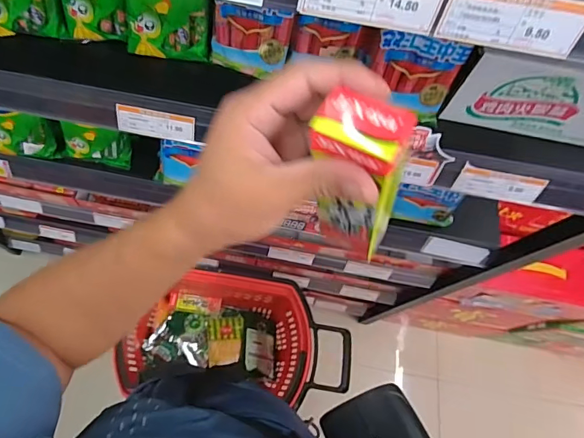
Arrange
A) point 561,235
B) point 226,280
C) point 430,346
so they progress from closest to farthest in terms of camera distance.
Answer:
point 561,235, point 226,280, point 430,346

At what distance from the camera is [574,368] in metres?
1.440

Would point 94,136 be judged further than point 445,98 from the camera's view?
Yes

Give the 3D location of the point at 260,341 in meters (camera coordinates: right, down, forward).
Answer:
(-0.095, 0.331, 1.203)

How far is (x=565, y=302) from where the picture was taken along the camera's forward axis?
0.954 meters

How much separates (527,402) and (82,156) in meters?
1.471

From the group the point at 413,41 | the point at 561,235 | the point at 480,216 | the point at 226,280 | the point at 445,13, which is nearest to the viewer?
the point at 445,13

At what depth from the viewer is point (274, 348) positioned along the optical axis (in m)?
1.249

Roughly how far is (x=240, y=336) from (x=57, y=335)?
2.955 feet

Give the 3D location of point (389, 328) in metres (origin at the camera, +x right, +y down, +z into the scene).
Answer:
(0.308, 0.353, 1.488)

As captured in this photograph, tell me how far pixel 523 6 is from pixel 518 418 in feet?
4.891

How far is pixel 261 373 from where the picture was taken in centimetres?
117.4

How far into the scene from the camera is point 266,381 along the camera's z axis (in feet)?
3.946

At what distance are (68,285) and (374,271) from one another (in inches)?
28.15

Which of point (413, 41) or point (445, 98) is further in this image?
point (445, 98)

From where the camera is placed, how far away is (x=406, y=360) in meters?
1.454

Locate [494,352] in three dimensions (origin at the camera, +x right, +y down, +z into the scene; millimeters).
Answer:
(624, 413, 1480)

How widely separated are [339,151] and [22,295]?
10.88 inches

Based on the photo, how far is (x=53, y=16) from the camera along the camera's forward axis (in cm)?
47.2

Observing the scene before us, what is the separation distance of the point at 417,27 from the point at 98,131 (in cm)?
51.8

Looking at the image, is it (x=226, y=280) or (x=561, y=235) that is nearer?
(x=561, y=235)

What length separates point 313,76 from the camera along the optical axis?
8.21 inches

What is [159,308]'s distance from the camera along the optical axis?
117.8cm
